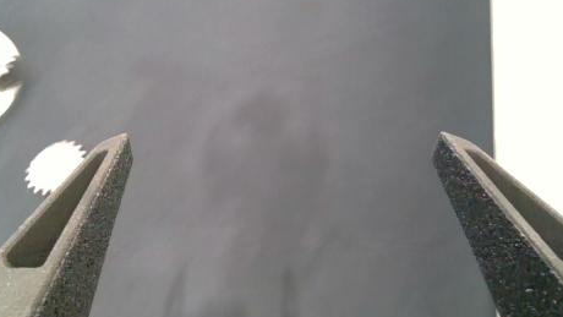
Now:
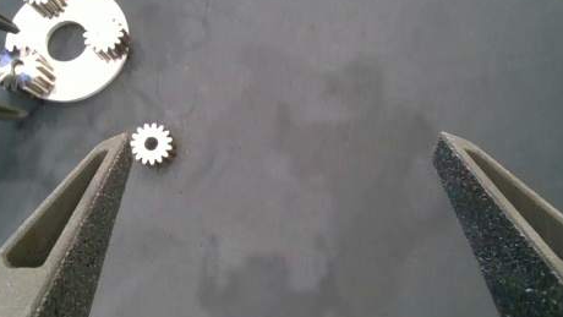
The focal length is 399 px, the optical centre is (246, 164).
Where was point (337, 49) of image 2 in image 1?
[224, 46]
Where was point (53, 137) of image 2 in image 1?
out of view
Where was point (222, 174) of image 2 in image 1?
[137, 182]
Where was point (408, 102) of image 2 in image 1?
[297, 82]
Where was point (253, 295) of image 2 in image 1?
[193, 293]
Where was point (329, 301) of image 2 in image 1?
[267, 279]
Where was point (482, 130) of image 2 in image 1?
[365, 95]
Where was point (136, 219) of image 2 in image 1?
hidden
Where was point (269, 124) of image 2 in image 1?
[175, 125]
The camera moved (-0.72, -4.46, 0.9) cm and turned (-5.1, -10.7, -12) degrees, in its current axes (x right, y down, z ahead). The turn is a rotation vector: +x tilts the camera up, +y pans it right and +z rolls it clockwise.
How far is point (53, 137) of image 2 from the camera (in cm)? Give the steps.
Match in image 1: out of view, so can't triangulate
Depth by eye ≈ 42.8 cm
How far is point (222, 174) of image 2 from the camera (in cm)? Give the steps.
Match in image 1: (137, 182)
Lens distortion: small
Without the rotation = (137, 182) rotated by (5.1, 10.7, 12) degrees = (216, 132)
Shift in y = 132 − 174 = -42 px
Pixels from centre = 132 − 164 = -32 px
Depth = (focal length × move down − pixels from centre × move ahead) / shift = (399 × (-4.46) − (-32) × 0.9) / (-42) = (-1779.54 − (-28.8)) / (-42) = -1750.74 / (-42) = 41.7 cm
